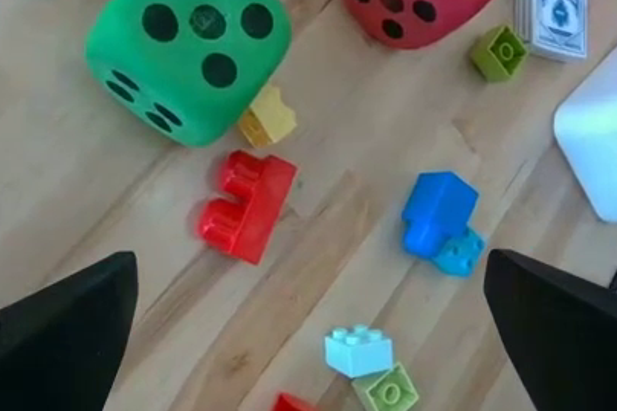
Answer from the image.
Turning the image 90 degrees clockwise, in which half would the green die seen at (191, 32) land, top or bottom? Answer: top
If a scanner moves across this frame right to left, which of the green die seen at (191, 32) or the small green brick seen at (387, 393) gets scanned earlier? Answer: the small green brick
